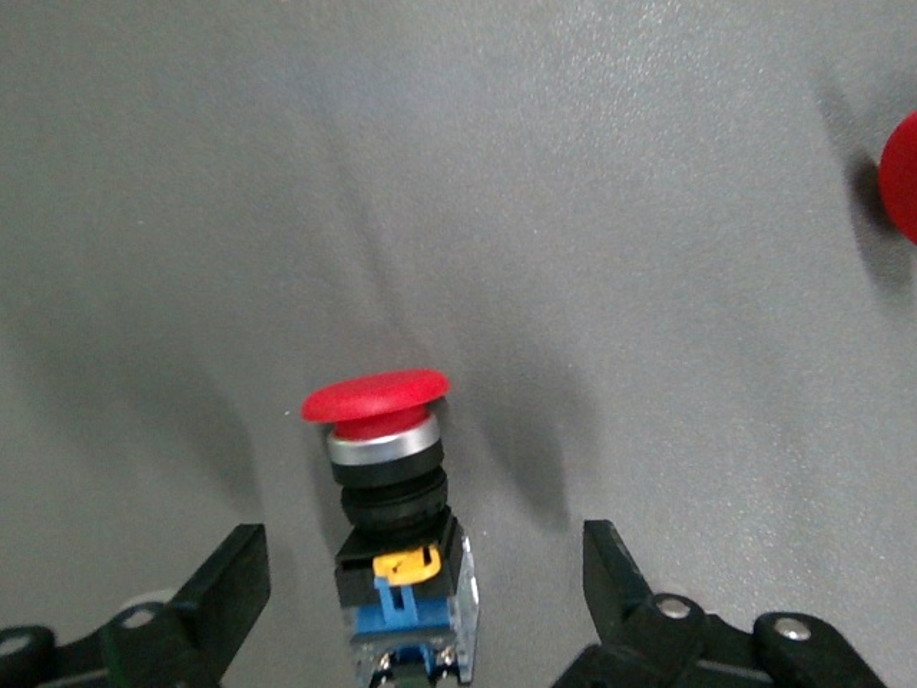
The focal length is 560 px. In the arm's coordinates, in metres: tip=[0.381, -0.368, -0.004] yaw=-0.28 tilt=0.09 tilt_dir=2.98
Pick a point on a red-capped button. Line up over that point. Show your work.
Red-capped button: pixel (380, 416)
Where the gripper would land: (428, 560)
Error right in the picture: about -0.006 m
Error up in the picture: about 0.049 m
Picture right, in the arm's axes = (cos(yaw), sin(yaw)) = (cos(-0.28), sin(-0.28)) = (0.961, -0.276)
Picture up, in the arm's axes = (-sin(yaw), cos(yaw)) = (0.276, 0.961)
Move = error right * picture right + error up * picture up = -0.006 * (0.961, -0.276) + 0.049 * (0.276, 0.961) = (0.008, 0.049) m
Goal = tip + move = (0.381, -0.368) + (0.008, 0.049) = (0.389, -0.319) m
Distance to move = sqrt(0.008^2 + 0.049^2) = 0.050 m
Already lined up (within 0.02 m)? 0.050 >= 0.02, so no
